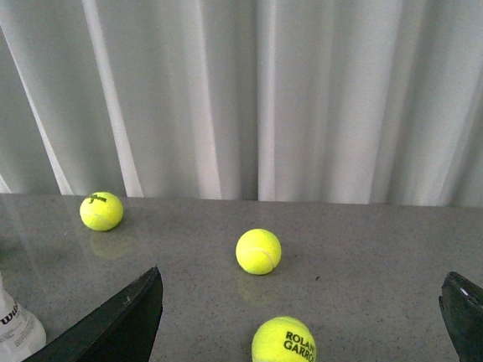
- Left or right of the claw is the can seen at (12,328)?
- left
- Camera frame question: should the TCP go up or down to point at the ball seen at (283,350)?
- down
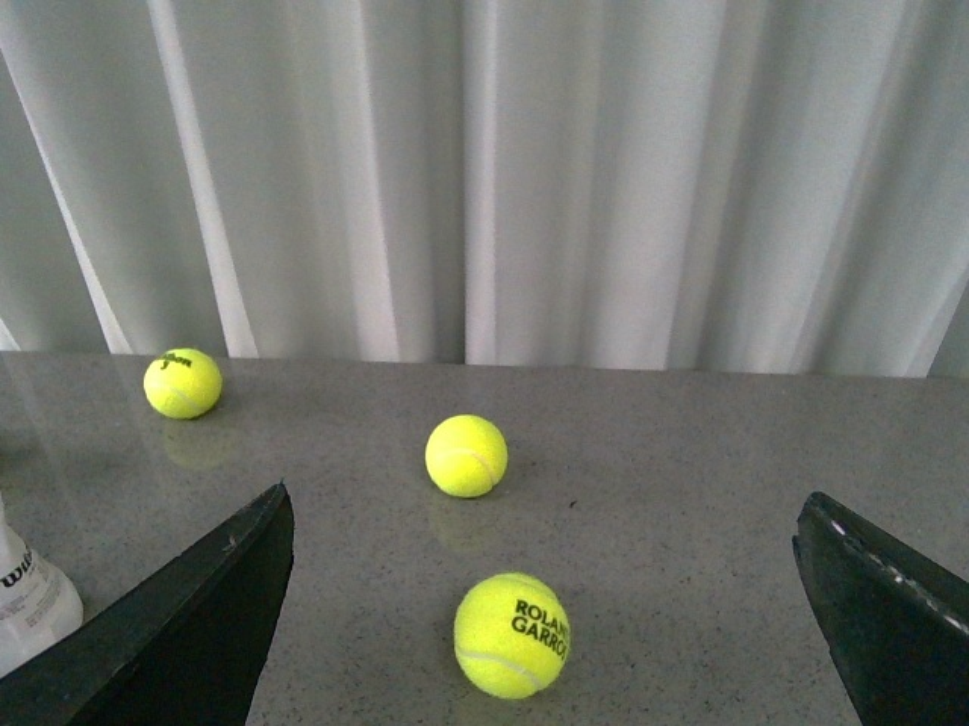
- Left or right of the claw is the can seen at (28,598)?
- left
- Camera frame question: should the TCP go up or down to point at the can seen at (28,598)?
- down
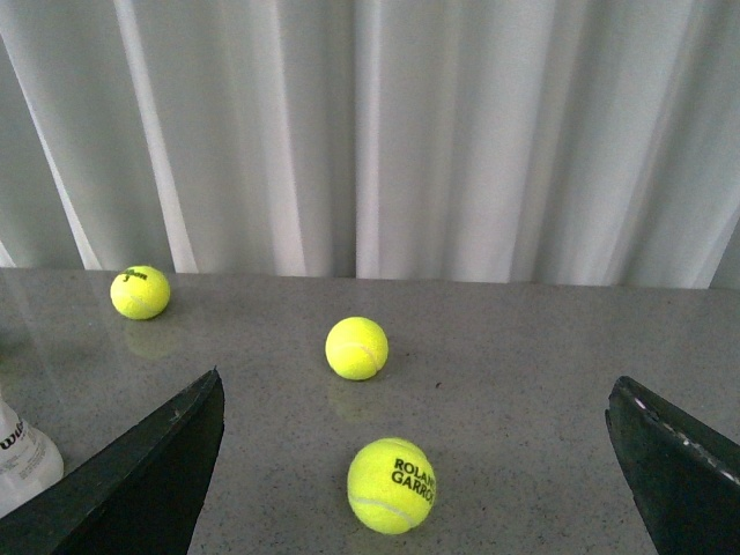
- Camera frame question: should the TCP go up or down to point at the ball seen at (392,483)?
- down
